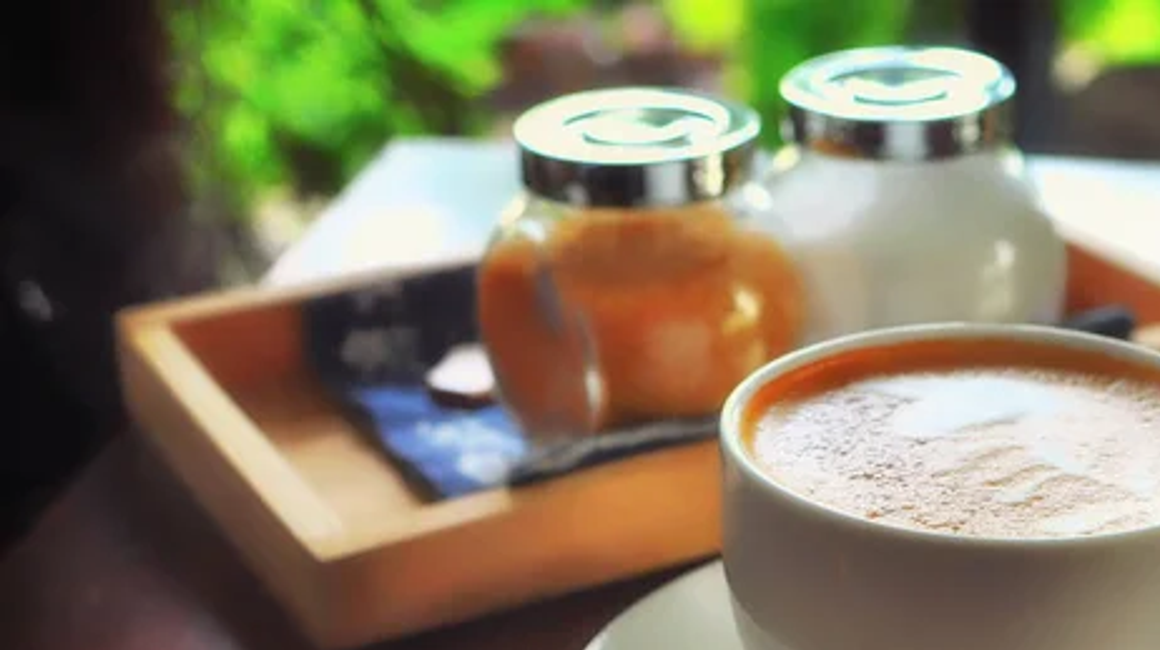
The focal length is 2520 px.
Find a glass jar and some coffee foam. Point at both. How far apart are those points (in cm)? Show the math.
Glass jar: pixel (633, 264), depth ≈ 59.9 cm
Coffee foam: pixel (1005, 452), depth ≈ 48.5 cm
Gap in the image plane ≈ 8.8 cm
Depth gap = 59.9 - 48.5 = 11.4 cm
Distance = √(gap in the image plane² + depth gap²) = √(8.8² + 11.4²) = 14.4 cm
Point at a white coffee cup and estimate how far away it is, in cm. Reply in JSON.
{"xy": [1028, 631], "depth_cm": 45.2}
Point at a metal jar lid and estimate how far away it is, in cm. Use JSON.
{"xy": [636, 146], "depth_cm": 59.3}
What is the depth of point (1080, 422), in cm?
49.9
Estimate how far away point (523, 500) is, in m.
0.567
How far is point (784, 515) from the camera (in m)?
0.464
